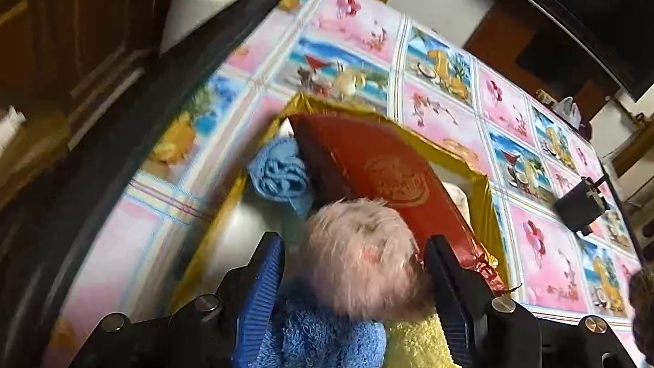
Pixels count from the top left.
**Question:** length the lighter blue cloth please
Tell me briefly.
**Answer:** 4.8 cm.

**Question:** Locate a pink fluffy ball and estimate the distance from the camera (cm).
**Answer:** column 363, row 263, 10.3 cm

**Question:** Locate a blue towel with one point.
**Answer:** column 315, row 354

